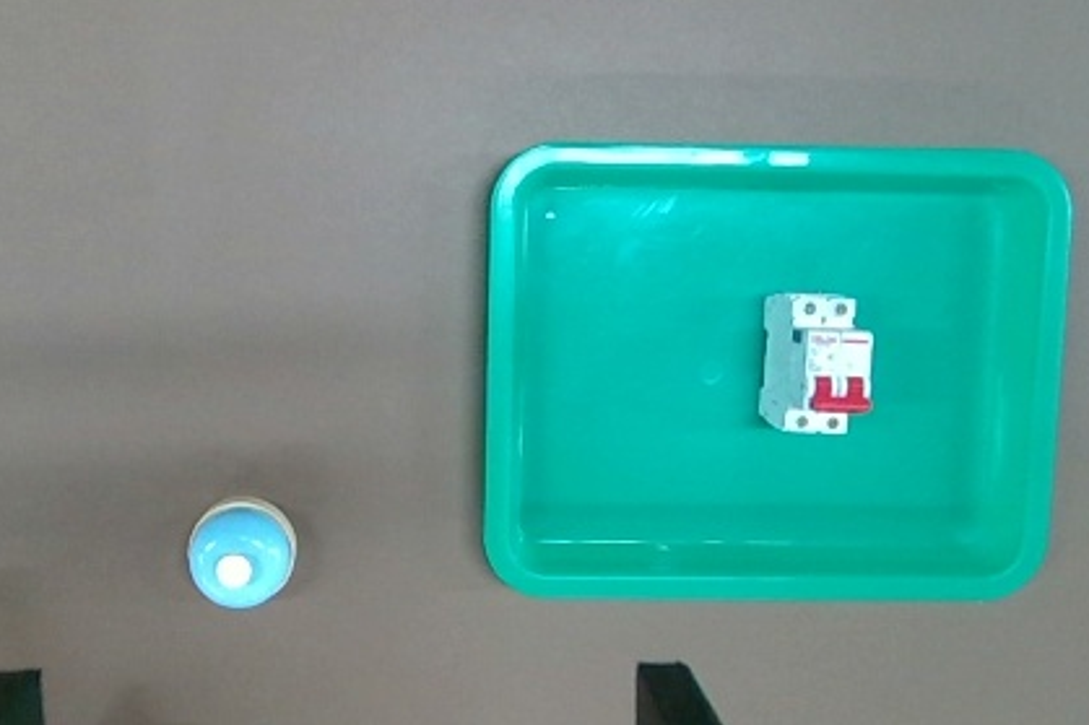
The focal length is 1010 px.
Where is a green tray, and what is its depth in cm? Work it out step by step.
Location: (640, 476)
Endpoints: (489, 368), (1058, 377)
Apparent size = sqrt((1058 - 489)^2 + (377 - 368)^2) = 569 px
Real size ≈ 33.1 cm
Depth = focal length * real size / apparent size = 1010 * 33.1 / 569 = 58.8 cm
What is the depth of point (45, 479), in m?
0.61
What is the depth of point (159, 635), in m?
0.62
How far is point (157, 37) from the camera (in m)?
0.58
